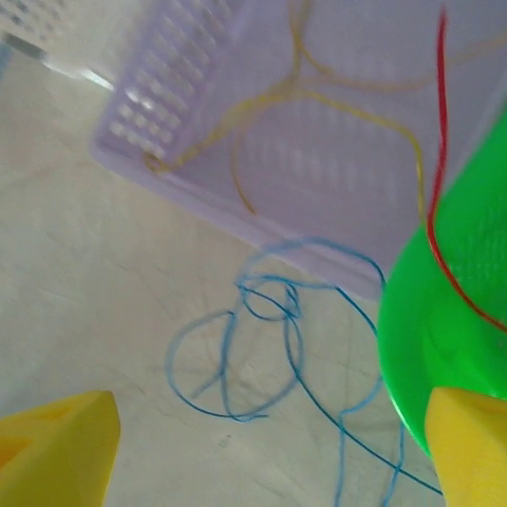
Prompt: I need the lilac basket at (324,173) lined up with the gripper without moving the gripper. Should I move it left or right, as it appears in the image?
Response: Left.

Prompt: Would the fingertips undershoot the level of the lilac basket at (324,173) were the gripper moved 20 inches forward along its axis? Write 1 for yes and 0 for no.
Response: 0

